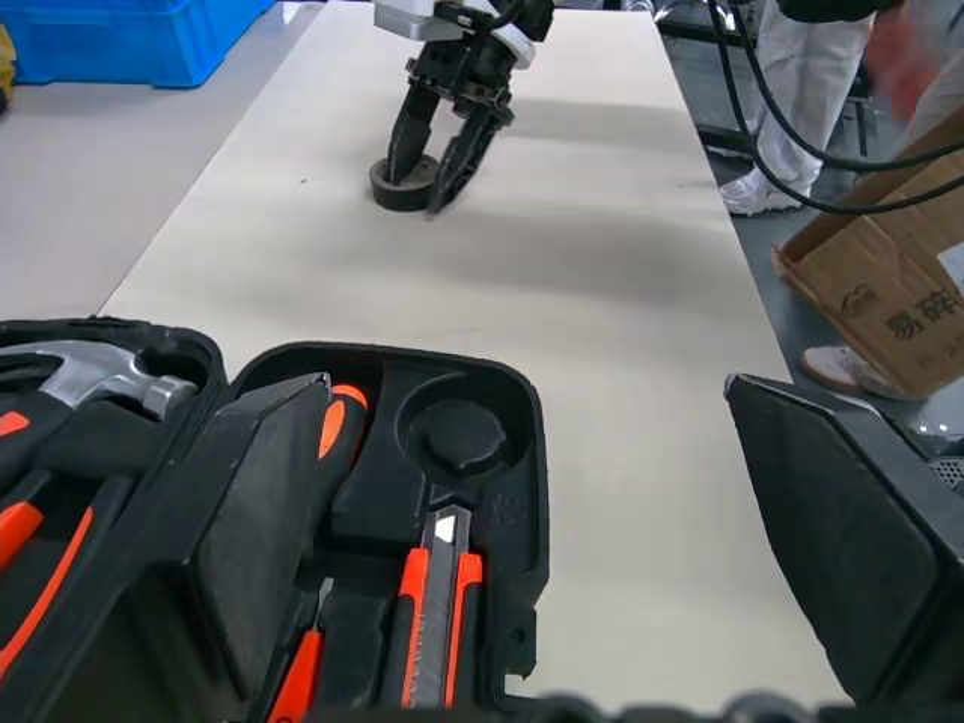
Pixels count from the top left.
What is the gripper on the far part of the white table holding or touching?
It is touching a dark, ring-shaped object that resembles a roll of tape.
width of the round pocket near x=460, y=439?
5.5cm
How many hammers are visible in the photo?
There is one hammer visible.
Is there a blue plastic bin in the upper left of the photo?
Yes, there is.
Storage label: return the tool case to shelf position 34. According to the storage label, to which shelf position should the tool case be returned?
Shelf position 34.
